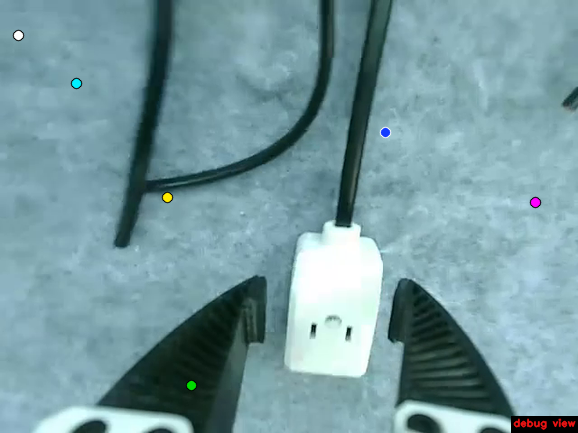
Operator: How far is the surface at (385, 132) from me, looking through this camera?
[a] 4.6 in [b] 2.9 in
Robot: [a]
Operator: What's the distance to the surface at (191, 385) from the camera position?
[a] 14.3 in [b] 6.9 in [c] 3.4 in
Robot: [c]
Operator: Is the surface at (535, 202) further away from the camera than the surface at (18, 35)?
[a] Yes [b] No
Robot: [a]
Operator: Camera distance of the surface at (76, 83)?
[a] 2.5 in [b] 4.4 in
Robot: [b]
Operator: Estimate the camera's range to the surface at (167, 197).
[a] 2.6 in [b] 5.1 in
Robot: [b]
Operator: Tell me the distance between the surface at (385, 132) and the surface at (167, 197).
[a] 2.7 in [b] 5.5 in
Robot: [a]
